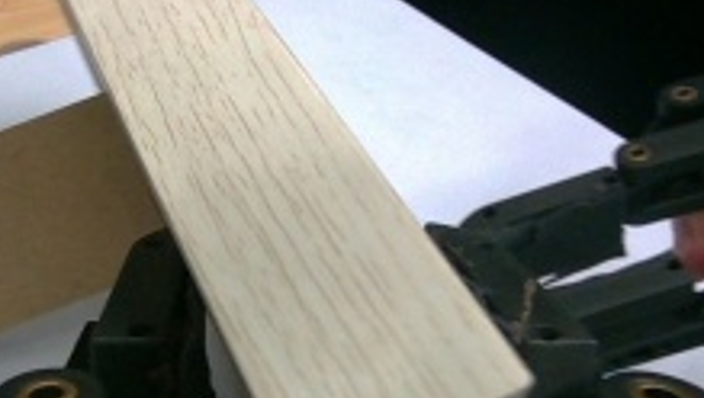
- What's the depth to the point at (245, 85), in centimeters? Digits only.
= 8.3
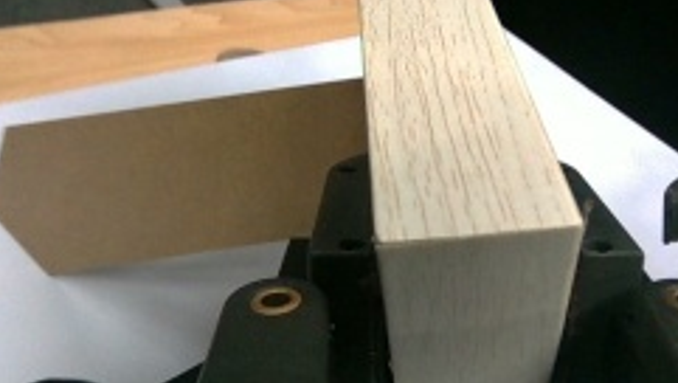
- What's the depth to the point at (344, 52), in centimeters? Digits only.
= 45.6
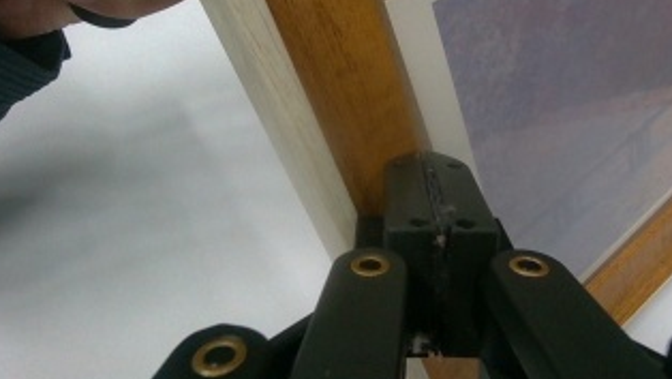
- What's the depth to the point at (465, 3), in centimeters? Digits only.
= 10.8
